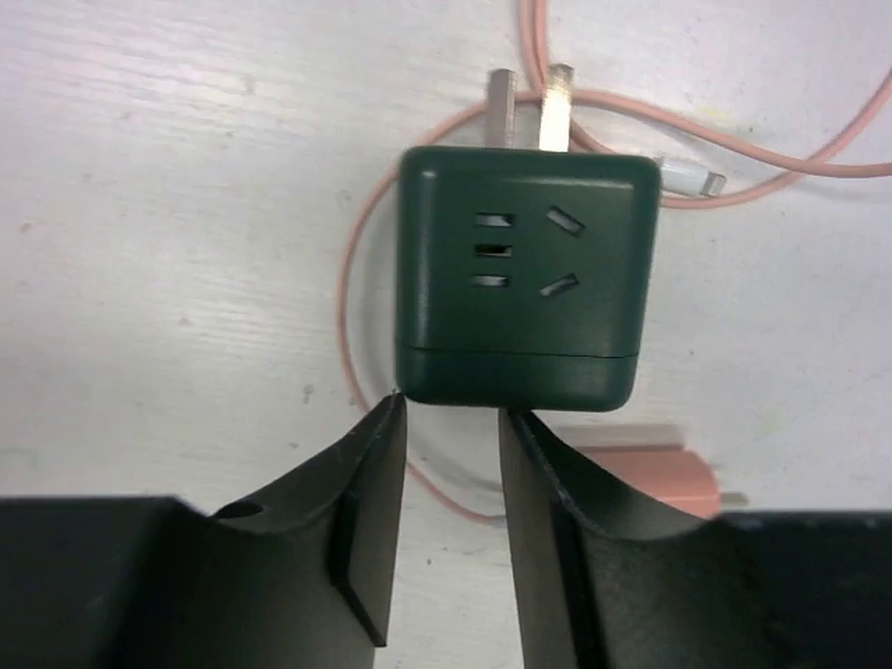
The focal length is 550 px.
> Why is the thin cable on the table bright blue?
It isn't blue; it's pink
> Looking at the image, does the dark green cube plug located at (523, 279) sit to the right of the end effector?
Yes.
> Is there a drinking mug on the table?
No, there is no mug in view.
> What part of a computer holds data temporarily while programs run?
RAM (random-access memory)
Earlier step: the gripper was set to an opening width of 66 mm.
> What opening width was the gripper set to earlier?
The gripper was set to an opening width of 66 mm.
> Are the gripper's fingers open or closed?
Open, with a gap between them
